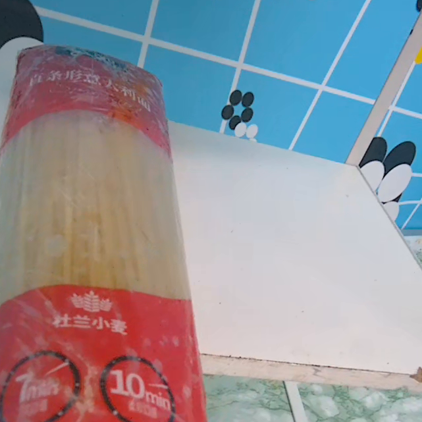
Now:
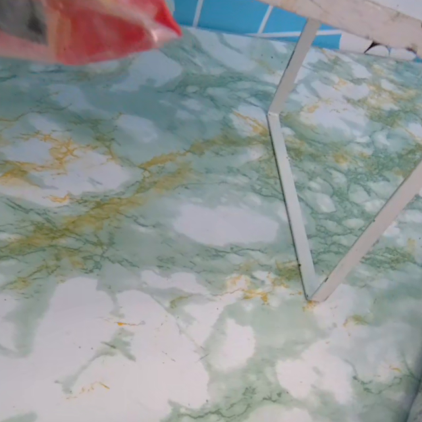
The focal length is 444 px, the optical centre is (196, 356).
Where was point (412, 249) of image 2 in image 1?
out of view
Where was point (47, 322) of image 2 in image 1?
out of view
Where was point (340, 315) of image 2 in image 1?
out of view
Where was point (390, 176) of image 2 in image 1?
hidden
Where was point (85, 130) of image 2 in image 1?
hidden
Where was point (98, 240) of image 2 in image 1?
out of view
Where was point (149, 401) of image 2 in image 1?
out of view
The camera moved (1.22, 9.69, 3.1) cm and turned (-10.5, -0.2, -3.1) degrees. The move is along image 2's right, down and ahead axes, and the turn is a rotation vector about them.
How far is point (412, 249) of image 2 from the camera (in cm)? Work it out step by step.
Same point in image 1: out of view, so can't triangulate
Depth ≈ 38.1 cm
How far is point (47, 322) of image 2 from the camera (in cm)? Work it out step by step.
Same point in image 1: out of view, so can't triangulate
Depth ≈ 24.6 cm
